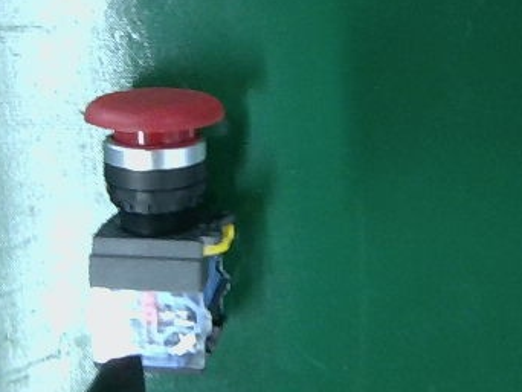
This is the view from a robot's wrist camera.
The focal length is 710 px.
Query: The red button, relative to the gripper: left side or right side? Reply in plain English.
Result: My answer: left.
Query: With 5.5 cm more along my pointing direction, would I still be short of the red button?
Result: no
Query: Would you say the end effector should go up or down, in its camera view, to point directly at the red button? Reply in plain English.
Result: The gripper should go up.
